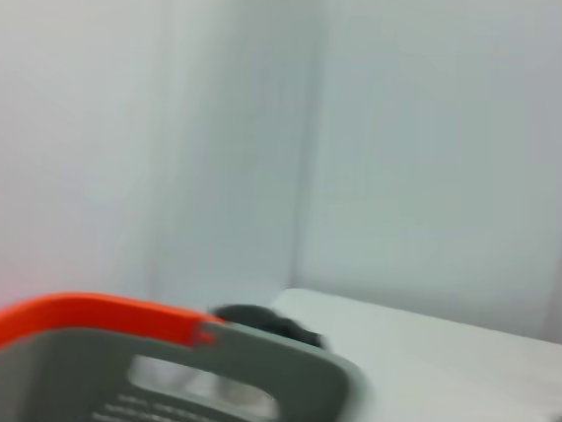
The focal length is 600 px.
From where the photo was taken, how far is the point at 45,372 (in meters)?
0.43

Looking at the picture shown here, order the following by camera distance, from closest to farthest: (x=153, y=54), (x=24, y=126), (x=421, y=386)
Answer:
(x=24, y=126), (x=153, y=54), (x=421, y=386)

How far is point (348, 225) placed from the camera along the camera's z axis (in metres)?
0.94

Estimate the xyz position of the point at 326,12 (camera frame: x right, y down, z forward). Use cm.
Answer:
(6.6, -28.6, 87.1)

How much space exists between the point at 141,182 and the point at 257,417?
0.25 m

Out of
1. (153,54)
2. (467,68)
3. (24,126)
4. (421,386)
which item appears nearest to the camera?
(24,126)

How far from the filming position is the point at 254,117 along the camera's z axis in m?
0.75

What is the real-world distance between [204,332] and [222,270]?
0.34m

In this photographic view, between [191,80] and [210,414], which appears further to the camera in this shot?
[191,80]

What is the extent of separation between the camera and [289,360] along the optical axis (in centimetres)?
38.5

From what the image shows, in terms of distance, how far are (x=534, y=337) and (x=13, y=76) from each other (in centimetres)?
79.7

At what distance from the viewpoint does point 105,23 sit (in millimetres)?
461

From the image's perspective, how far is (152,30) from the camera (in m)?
0.52

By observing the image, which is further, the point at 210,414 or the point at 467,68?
the point at 467,68

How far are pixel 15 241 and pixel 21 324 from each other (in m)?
0.06

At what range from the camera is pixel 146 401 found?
43.8 cm

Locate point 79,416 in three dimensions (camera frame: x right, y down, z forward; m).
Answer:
(-0.151, 0.154, 0.449)

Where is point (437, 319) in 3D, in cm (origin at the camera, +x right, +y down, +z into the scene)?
(22.5, 15.7, 87.5)

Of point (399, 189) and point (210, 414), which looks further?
point (399, 189)

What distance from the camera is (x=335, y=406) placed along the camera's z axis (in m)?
0.36

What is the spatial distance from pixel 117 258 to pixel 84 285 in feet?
0.15

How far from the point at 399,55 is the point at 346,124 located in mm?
122

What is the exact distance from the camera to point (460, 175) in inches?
34.42
